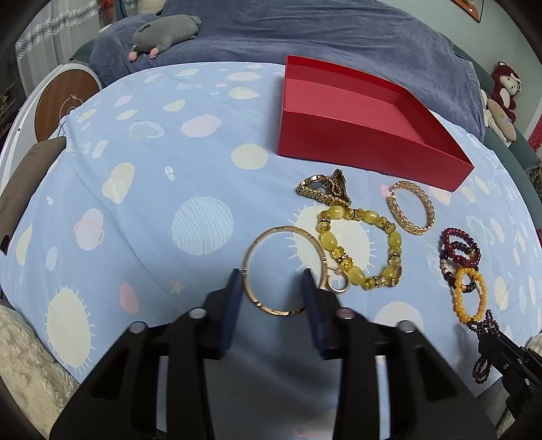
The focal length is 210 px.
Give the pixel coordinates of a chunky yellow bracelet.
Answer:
(362,250)

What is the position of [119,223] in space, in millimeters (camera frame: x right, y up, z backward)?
(-120, -3, -134)

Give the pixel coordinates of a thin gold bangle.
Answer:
(283, 268)

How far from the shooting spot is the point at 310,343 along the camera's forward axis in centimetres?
10.6

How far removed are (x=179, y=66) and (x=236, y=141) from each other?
38.5 cm

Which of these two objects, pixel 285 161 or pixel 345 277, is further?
pixel 285 161

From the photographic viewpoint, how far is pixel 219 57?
0.66m

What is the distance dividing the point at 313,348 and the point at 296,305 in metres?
0.03

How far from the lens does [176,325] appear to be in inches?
2.63

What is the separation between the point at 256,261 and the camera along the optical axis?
13.2 centimetres

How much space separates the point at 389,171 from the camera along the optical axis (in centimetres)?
18.8

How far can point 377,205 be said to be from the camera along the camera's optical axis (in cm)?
16.8

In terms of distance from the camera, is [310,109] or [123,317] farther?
[310,109]

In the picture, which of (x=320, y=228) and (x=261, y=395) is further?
(x=320, y=228)

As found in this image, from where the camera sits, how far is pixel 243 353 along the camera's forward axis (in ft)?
0.32

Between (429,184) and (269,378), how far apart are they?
0.824 feet

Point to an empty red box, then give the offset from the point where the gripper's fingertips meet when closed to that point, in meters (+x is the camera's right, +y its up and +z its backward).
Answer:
(366,132), offset (0.082, 0.110, -0.024)

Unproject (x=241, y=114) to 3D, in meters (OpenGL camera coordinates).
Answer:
(-0.036, 0.129, -0.229)

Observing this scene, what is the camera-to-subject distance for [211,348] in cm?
6.2

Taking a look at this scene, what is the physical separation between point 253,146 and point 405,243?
0.547 feet
